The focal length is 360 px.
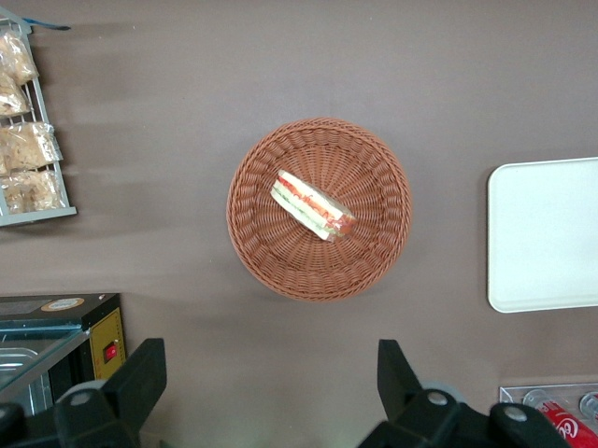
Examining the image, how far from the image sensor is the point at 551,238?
2.084 ft

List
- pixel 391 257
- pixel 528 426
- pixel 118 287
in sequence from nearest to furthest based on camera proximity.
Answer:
pixel 528 426, pixel 391 257, pixel 118 287

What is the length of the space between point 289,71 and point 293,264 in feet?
1.065

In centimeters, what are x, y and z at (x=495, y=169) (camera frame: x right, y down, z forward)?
(33.3, -10.2, 61.8)

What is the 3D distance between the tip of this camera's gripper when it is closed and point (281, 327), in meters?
0.516

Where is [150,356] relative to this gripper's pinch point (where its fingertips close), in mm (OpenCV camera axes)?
(-43, -6, -31)

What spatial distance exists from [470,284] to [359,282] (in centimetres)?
21.4

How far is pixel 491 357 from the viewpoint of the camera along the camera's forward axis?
670 mm

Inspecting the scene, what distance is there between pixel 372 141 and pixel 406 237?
0.531 ft

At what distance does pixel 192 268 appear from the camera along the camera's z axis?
2.125 feet

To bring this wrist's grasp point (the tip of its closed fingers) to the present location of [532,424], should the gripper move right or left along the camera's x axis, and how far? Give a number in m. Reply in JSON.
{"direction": "right", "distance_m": 0.071}

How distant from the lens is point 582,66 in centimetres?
59.4

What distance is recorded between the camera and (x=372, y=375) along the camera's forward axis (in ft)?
2.219

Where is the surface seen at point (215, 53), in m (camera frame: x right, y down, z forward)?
(-0.142, -0.289, 0.594)

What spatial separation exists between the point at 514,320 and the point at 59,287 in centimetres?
83.2

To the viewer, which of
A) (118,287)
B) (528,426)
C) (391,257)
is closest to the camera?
(528,426)

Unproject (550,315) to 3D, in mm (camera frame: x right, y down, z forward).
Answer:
(456, 158, 658)

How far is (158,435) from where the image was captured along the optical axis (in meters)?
0.697

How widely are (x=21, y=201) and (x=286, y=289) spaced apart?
45.5cm

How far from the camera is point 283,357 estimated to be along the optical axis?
2.204 ft

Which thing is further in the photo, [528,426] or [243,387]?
[243,387]

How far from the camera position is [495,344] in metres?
0.667

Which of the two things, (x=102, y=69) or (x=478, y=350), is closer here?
(x=102, y=69)

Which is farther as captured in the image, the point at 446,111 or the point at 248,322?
the point at 248,322

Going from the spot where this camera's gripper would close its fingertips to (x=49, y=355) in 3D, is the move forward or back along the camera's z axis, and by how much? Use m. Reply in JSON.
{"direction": "forward", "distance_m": 0.304}

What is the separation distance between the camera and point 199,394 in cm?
68.4

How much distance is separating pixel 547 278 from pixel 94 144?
82.9 centimetres
